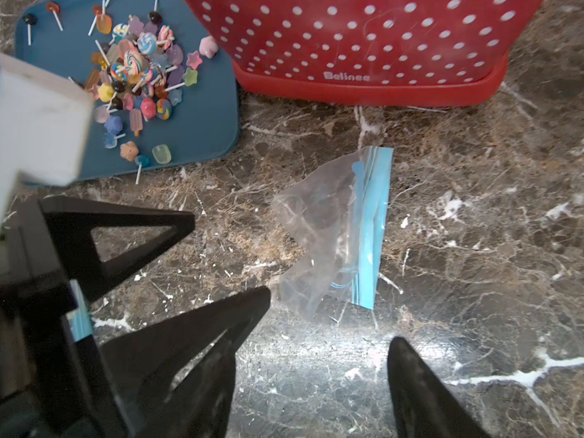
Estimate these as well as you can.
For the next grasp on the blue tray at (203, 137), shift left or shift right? left
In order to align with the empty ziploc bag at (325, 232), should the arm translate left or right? right
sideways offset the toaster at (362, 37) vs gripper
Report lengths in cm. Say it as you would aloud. four centimetres right
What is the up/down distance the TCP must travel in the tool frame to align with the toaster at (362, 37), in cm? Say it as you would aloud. eleven centimetres up
